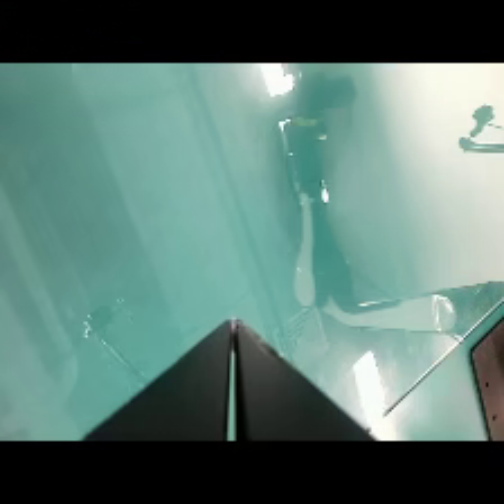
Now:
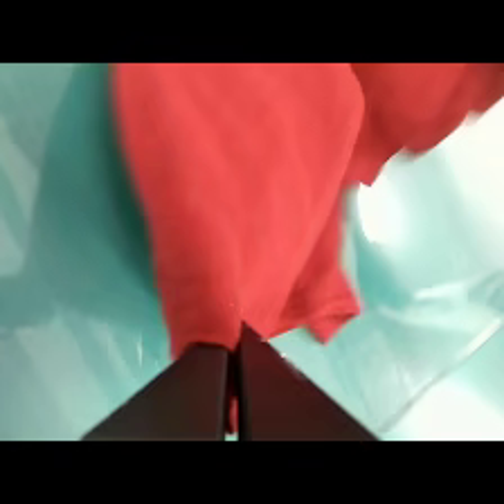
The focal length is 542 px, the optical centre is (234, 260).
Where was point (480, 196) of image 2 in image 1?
[458, 224]
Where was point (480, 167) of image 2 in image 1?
[461, 195]
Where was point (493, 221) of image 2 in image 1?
[467, 249]
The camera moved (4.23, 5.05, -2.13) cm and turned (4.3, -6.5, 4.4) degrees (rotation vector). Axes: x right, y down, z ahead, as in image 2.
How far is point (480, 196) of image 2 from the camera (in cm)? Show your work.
Same point in image 1: (458, 224)
Lens distortion: small
Corrected for the turn = (458, 224) rotated by (-4.3, 6.5, -4.4) degrees = (531, 243)
Disparity in x = 531 - 480 = 51 px
Pixels from centre = 531 - 234 = 297 px
Depth = (focal length · move right - pixels from centre · move ahead) / disparity = (542 · 4.23 - 297 · (-2.13)) / 51 = (2292.66 - (-632.61)) / 51 = 2925.27 / 51 = 57.4 cm
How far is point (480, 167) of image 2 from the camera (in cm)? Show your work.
Same point in image 1: (461, 195)
Lens distortion: small
Corrected for the turn = (461, 195) rotated by (-4.3, 6.5, -4.4) degrees = (531, 213)
Disparity in x = 531 - 480 = 51 px
Pixels from centre = 531 - 234 = 297 px
Depth = (focal length · move right - pixels from centre · move ahead) / disparity = (542 · 4.23 - 297 · (-2.13)) / 51 = (2292.66 - (-632.61)) / 51 = 2925.27 / 51 = 57.4 cm
